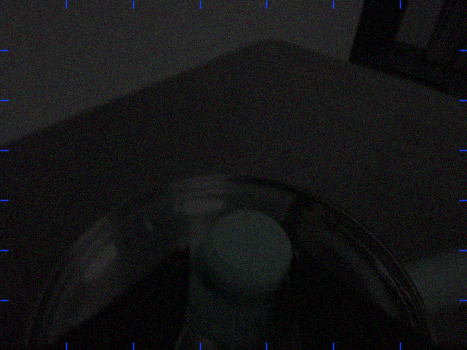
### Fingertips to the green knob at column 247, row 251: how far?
Approximately 1.6 cm.

